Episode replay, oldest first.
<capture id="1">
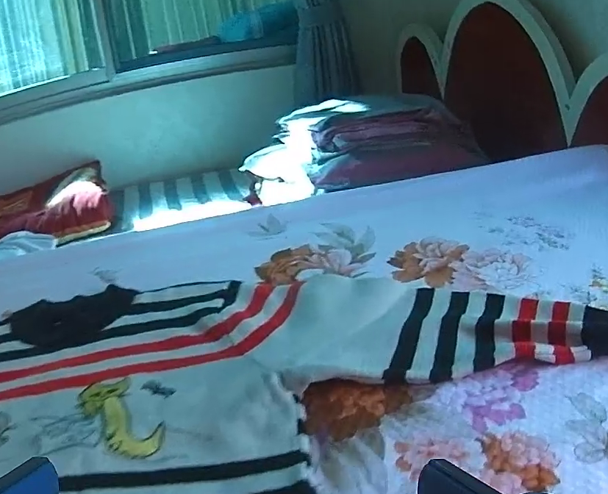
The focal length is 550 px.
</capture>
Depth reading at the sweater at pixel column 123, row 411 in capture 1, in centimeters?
Around 42.9 cm.
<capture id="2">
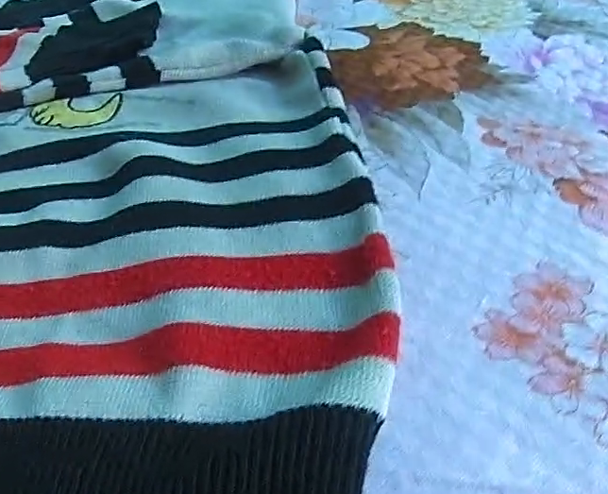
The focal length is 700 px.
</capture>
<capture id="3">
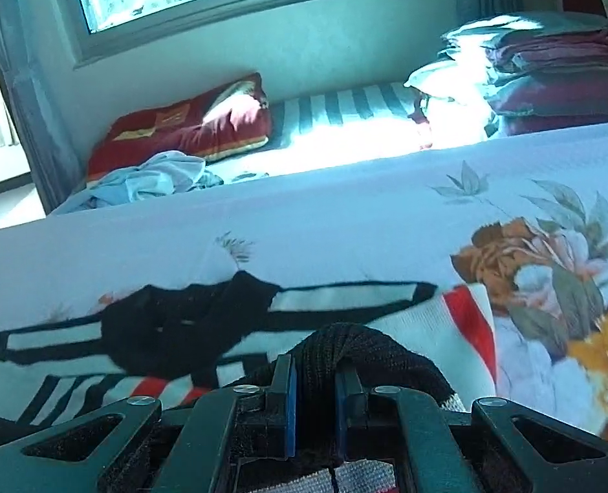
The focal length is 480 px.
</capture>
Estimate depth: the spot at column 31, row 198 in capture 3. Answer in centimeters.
Around 301.1 cm.
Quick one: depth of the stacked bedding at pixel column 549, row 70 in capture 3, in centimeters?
Around 84.6 cm.
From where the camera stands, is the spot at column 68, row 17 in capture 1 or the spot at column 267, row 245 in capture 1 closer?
The spot at column 267, row 245 in capture 1.
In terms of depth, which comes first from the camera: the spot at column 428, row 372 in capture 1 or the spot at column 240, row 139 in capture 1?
The spot at column 428, row 372 in capture 1.
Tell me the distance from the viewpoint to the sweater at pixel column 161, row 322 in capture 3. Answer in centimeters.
Around 38.2 cm.
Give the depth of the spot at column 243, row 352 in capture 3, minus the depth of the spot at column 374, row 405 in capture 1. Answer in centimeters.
-8.4 cm.
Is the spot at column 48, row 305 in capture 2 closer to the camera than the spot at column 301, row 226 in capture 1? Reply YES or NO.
YES.
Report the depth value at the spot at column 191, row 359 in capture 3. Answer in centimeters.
Around 34.3 cm.
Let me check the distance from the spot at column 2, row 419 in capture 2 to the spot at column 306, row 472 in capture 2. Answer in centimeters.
Around 9.0 cm.
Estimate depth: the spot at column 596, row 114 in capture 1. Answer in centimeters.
Around 114.6 cm.
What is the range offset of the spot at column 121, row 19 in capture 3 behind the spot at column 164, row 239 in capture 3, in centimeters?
Around 130.6 cm.
